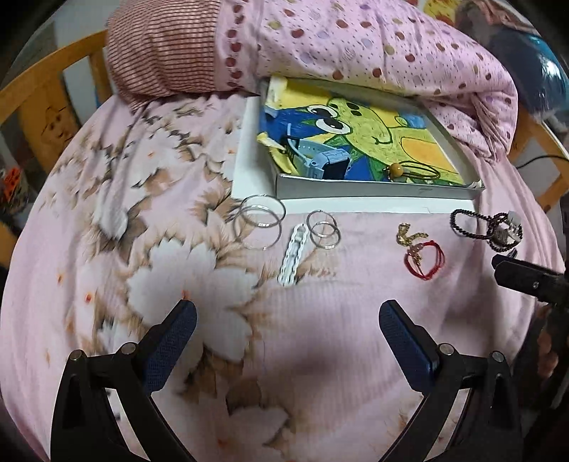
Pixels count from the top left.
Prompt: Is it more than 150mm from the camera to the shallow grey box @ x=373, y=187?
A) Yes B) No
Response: A

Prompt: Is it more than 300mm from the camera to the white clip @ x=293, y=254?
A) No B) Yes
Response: A

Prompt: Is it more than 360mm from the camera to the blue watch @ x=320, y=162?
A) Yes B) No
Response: B

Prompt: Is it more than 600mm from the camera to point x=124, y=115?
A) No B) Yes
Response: A

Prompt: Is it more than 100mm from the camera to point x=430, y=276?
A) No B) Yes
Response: B

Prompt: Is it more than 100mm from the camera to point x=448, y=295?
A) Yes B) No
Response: A

